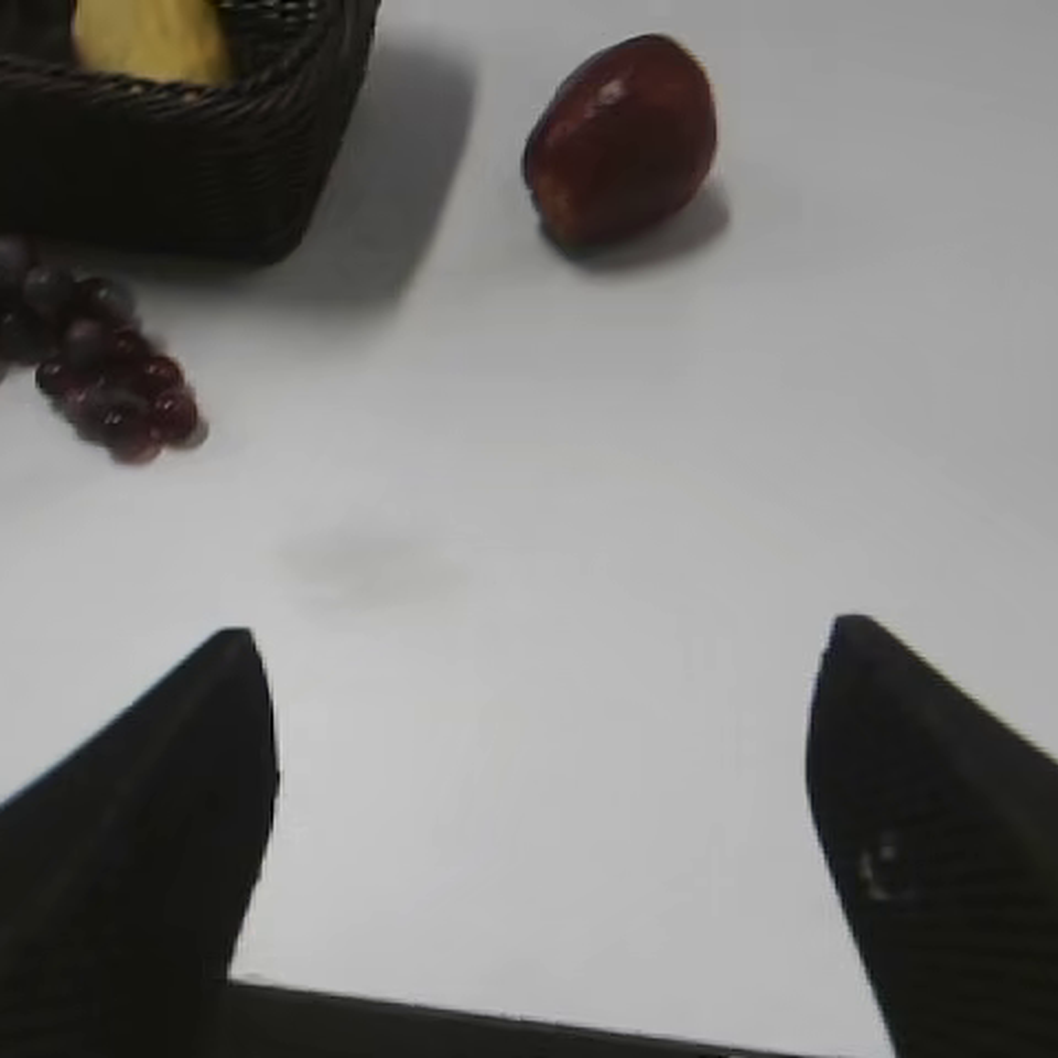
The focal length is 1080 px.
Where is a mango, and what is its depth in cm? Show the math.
Location: (148, 34)
Edge pixels: (76, 42), (225, 42)
Size in pixels = 225 - 76 = 149 px
Physical size ≈ 6.0 cm
Depth = focal length * physical size / size in pixels = 1080 * 6.0 / 149 = 43.5 cm
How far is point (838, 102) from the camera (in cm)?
52.4
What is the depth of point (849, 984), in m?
0.309
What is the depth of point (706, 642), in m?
0.366
